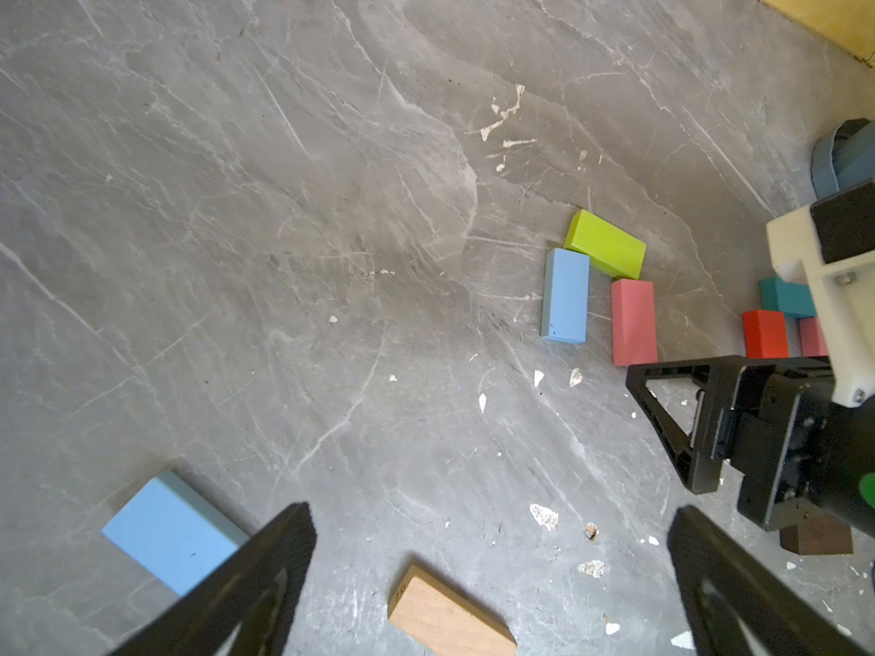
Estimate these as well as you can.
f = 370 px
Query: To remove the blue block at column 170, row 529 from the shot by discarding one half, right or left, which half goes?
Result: left
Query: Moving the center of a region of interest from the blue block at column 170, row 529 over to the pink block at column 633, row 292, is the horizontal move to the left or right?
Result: right
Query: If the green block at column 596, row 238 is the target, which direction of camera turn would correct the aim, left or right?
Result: right
